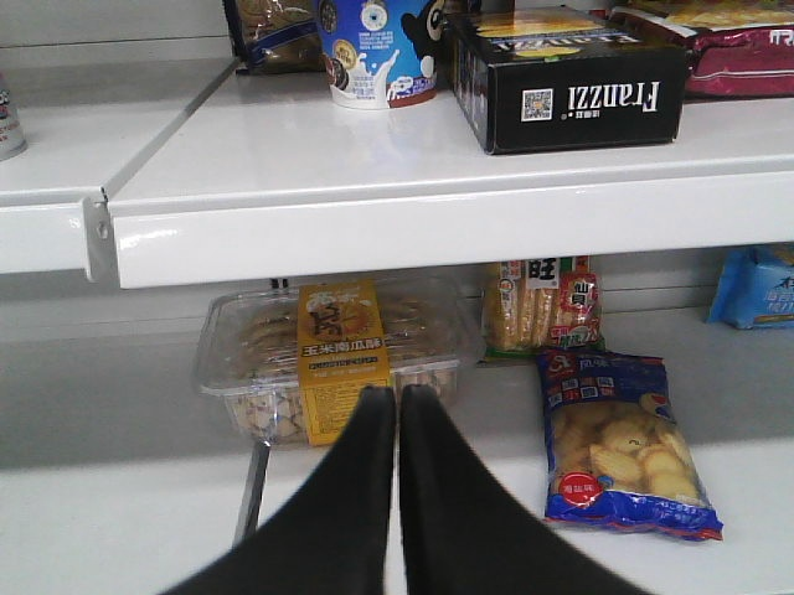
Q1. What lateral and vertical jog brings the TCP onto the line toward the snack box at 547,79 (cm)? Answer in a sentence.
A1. The horizontal and vertical correction to target the snack box at 547,79 is 6.5 cm to the right and 5.7 cm up.

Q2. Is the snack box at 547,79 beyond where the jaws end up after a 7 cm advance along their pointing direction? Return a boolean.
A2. True

